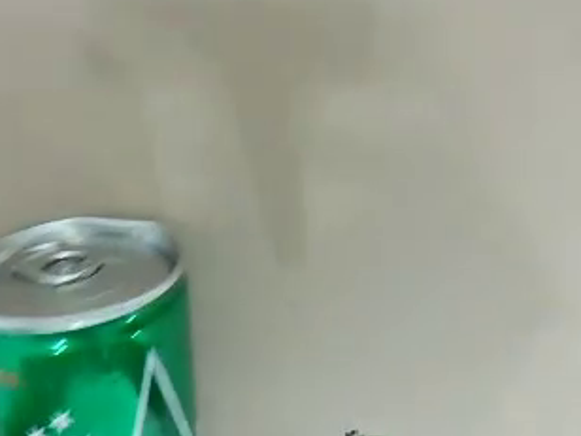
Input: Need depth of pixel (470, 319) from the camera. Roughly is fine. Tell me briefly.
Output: Pixel (470, 319) is at a depth of 17 cm.
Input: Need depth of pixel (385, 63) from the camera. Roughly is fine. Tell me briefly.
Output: Pixel (385, 63) is at a depth of 15 cm.
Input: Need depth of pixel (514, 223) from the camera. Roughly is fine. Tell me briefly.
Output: Pixel (514, 223) is at a depth of 16 cm.
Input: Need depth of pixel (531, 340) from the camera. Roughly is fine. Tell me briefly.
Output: Pixel (531, 340) is at a depth of 17 cm.
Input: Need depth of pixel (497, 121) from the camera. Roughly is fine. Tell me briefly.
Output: Pixel (497, 121) is at a depth of 15 cm.
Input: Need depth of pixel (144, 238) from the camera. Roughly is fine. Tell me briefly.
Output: Pixel (144, 238) is at a depth of 16 cm.
